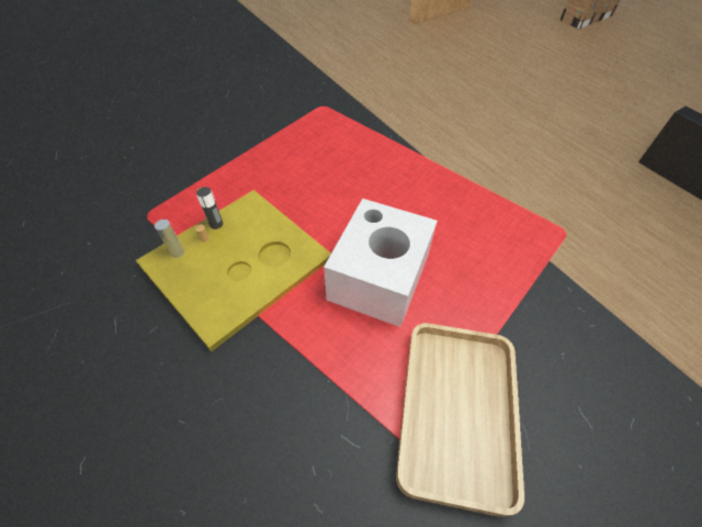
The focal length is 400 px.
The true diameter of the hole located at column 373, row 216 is 0.021 m.
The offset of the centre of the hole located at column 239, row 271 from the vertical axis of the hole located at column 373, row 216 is 0.153 m.
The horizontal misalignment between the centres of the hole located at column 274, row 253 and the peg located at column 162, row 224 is 0.112 m.
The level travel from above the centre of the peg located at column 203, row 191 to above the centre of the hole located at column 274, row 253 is 0.089 m.
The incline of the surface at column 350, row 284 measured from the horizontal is 90°.
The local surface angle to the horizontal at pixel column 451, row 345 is 0°.
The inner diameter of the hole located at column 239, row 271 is 0.027 m.
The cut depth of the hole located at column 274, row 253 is 0.007 m.
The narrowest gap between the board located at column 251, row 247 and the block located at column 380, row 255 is 0.017 m.
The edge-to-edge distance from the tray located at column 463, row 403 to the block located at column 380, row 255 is 0.015 m.
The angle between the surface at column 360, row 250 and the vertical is 90°.
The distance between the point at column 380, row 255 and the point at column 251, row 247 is 0.150 m.
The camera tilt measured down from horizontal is 53°.
